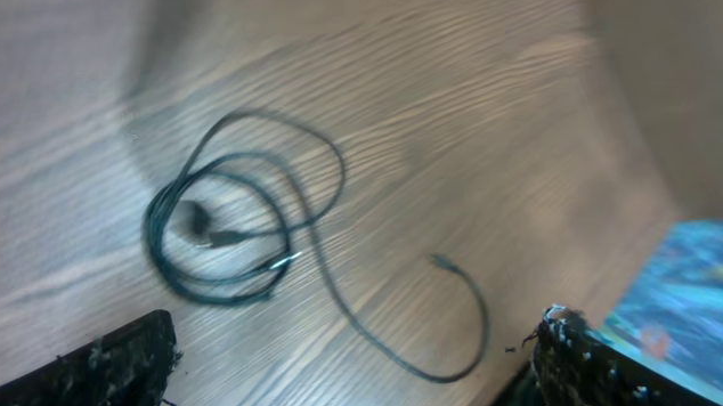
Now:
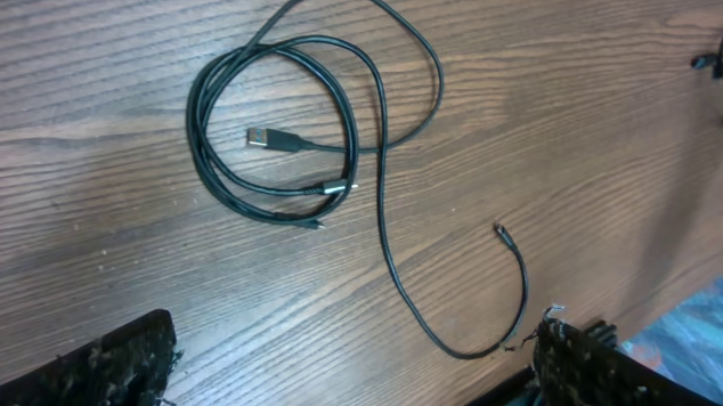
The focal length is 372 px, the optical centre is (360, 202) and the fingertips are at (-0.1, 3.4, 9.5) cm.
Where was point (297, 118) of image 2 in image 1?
[234, 218]
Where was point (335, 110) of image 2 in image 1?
[262, 204]
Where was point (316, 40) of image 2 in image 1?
[231, 158]
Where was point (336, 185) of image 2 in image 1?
[279, 260]
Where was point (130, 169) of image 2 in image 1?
[105, 298]
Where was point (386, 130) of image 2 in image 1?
[309, 207]
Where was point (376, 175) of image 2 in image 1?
[313, 243]
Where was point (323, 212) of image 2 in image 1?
[275, 286]
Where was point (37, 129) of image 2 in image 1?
[26, 288]
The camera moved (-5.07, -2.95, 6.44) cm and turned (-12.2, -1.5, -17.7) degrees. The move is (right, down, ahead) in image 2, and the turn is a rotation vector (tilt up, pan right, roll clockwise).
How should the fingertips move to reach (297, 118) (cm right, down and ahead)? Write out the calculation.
In image 1: (234, 218)
Lens distortion: small
Without the rotation = (234, 218) rotated by (12.2, 1.5, 17.7) degrees = (255, 101)
Shift in x = 255 - 297 = -42 px
Pixels from centre = 255 - 360 = -105 px
Depth = (focal length * move right - pixels from centre * move ahead) / shift = (372 * (-5.07) - (-105) * 6.44) / (-42) = (-1886.04 - (-676.2)) / (-42) = -1209.84 / (-42) = 28.8 cm
Right of the camera = (x - centre x) * depth / focal length = (297 - 360) * 28.8 / 372 = -4.9 cm
Down from the camera = (y - centre y) * depth / focal length = (118 - 202) * 28.8 / 372 = -6.5 cm
From the fingertips = (right, down, depth) - fingertips = (-4.9, -6.5, 28.8) - (-0.1, 3.4, 9.5) = (-4.8, -9.9, 19.3) cm
Is that point where the fingertips would close? no
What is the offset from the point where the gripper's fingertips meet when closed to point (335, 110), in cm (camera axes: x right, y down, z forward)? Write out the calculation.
In image 1: (262, 204)
Lens distortion: small
Without the rotation = (262, 204) rotated by (12.2, 1.5, 17.7) degrees = (286, 96)
Shift in x = 286 - 335 = -49 px
Pixels from centre = 286 - 360 = -74 px
Depth = (focal length * move right - pixels from centre * move ahead) / shift = (372 * (-5.07) - (-74) * 6.44) / (-49) = (-1886.04 - (-476.56)) / (-49) = -1409.48 / (-49) = 28.8 cm
Right of the camera = (x - centre x) * depth / focal length = (335 - 360) * 28.8 / 372 = -1.9 cm
Down from the camera = (y - centre y) * depth / focal length = (110 - 202) * 28.8 / 372 = -7.1 cm
From the fingertips = (right, down, depth) - fingertips = (-1.9, -7.1, 28.8) - (-0.1, 3.4, 9.5) = (-1.8, -10.5, 19.3) cm
Is that point where the fingertips would close? no
